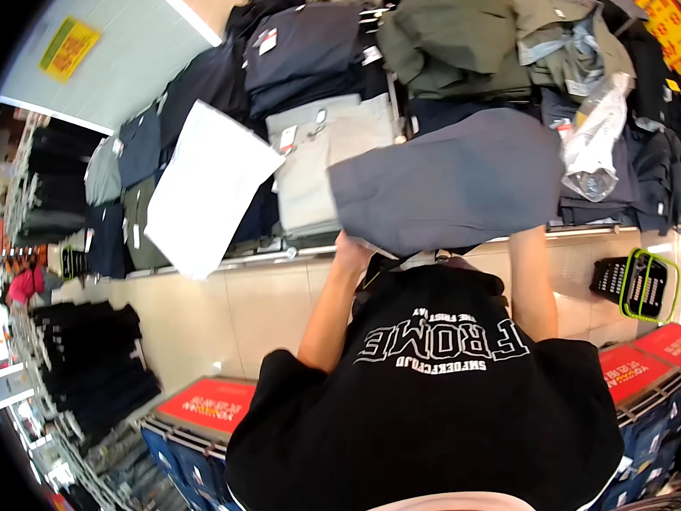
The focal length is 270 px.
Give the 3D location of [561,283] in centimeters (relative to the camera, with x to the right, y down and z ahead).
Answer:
(128.5, 17.1, 119.3)

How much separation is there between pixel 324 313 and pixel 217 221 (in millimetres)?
402

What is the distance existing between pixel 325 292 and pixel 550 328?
358 mm

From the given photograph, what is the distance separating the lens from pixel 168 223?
2.183 feet

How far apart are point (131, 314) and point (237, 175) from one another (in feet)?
6.996

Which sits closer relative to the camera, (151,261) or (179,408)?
(151,261)

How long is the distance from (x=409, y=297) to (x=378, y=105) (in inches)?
18.66

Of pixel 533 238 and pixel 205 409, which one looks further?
pixel 205 409

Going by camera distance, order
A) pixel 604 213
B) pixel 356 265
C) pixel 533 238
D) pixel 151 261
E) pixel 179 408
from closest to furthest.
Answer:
pixel 533 238, pixel 356 265, pixel 604 213, pixel 151 261, pixel 179 408

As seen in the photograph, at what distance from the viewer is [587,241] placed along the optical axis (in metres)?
1.066

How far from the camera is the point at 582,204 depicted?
1.583 feet

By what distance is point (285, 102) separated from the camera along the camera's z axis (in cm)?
62.9

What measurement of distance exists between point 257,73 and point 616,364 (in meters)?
2.003

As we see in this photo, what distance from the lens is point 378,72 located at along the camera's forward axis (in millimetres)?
595

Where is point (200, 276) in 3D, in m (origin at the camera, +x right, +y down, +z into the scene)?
(-0.383, 0.055, 0.662)

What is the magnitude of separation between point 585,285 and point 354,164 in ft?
5.426

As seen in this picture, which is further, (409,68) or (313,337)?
(409,68)

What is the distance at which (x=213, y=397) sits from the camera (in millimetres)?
1283

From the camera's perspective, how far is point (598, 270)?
100.6 cm

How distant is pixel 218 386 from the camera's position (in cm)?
145.7

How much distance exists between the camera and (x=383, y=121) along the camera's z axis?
0.579m

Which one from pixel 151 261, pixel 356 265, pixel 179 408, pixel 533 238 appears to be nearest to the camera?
pixel 533 238

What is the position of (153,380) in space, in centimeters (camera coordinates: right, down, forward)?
(-165.5, 103.3, 171.3)
